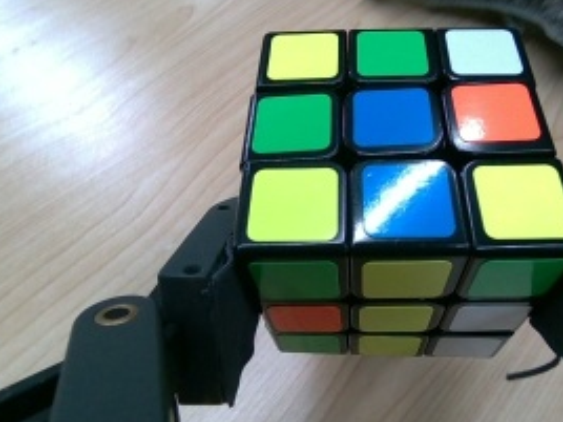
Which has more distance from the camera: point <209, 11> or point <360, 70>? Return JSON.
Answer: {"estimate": "point <209, 11>"}
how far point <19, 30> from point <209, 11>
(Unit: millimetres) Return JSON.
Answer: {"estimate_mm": 111}
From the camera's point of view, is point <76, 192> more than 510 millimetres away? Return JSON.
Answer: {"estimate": false}
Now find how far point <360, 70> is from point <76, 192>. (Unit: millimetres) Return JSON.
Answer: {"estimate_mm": 167}
